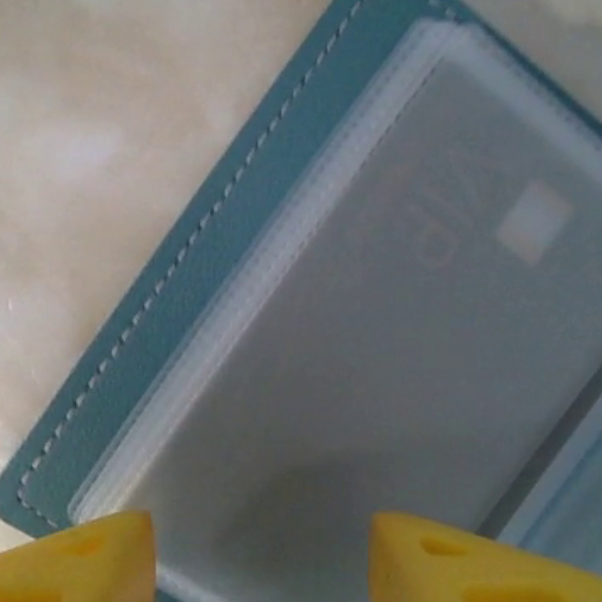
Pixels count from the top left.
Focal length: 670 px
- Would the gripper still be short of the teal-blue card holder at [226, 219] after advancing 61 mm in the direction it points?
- No
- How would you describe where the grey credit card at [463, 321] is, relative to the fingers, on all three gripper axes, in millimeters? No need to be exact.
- 30 mm to the right, 25 mm up, 20 mm forward
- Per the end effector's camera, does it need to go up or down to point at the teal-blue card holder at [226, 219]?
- Up
